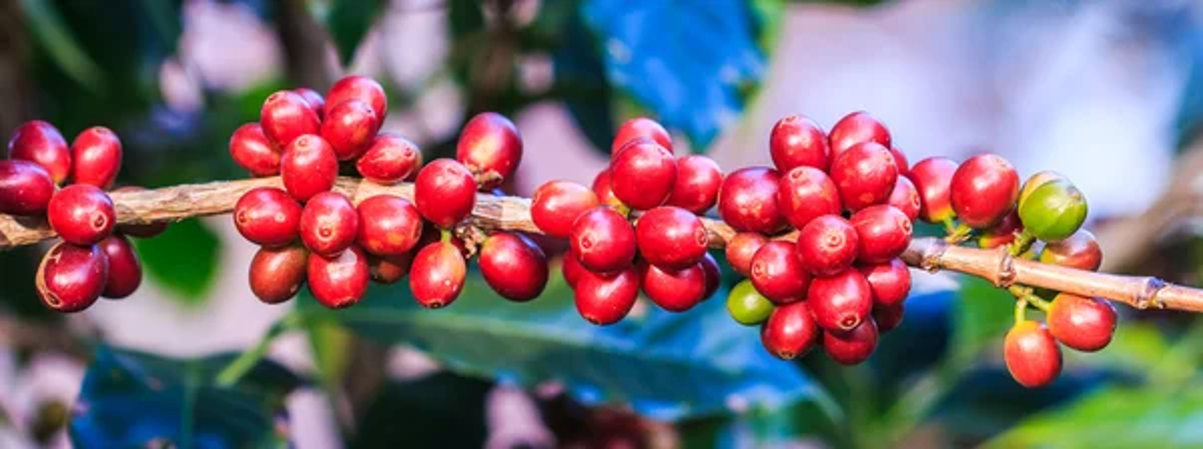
The estimated depth of the red coffee cherry at <490, 147> from the camera is 14 inches.
